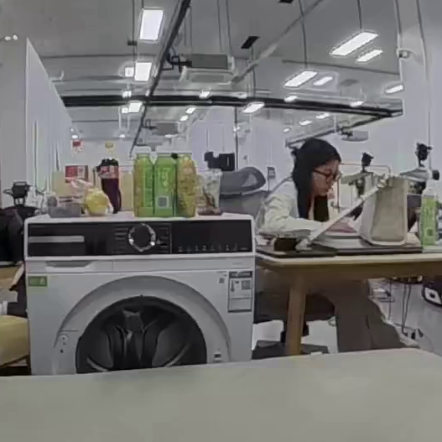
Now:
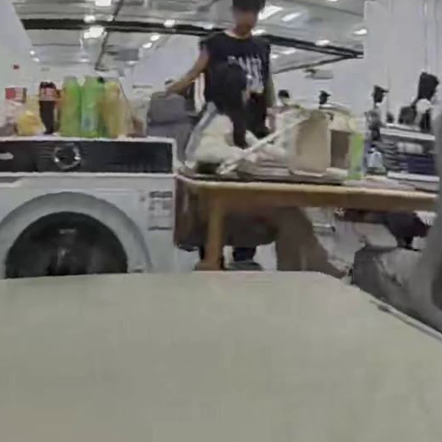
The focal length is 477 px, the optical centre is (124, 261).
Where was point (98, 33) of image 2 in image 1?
[136, 107]
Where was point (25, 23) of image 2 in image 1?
[65, 100]
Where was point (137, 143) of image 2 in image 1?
[215, 222]
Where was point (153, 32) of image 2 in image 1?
[190, 104]
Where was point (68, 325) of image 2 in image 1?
[174, 429]
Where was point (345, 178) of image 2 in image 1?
[422, 244]
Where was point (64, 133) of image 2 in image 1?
[138, 213]
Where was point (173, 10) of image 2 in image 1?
[209, 82]
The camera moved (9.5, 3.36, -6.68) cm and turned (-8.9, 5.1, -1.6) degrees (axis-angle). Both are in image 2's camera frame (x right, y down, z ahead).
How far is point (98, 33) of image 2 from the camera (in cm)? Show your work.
Match in image 1: (136, 107)
Lens distortion: too large to triangulate
Depth by eye ≈ 754.3 cm
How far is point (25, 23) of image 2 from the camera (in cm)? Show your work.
Match in image 1: (65, 100)
Lens distortion: too large to triangulate
Depth by eye ≈ 737.9 cm
